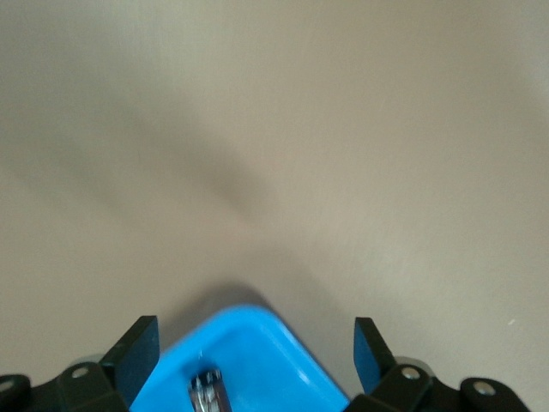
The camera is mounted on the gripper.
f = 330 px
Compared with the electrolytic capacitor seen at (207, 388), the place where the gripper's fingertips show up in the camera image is higher.
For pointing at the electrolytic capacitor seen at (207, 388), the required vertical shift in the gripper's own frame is down.
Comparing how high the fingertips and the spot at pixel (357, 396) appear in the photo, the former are higher.
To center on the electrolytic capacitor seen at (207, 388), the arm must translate left.
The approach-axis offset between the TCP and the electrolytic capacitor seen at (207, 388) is 82 millimetres.
